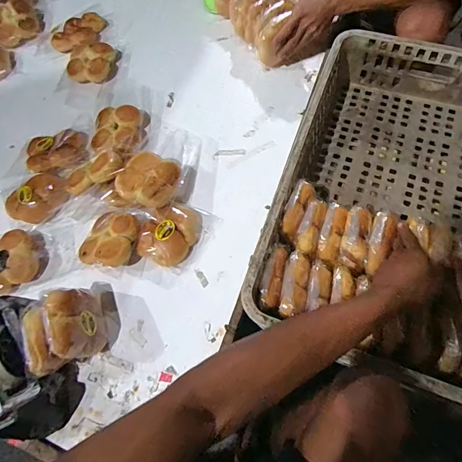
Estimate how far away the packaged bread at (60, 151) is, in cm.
74.8
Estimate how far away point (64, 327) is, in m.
0.53
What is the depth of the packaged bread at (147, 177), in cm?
66.8
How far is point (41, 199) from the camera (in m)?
0.70
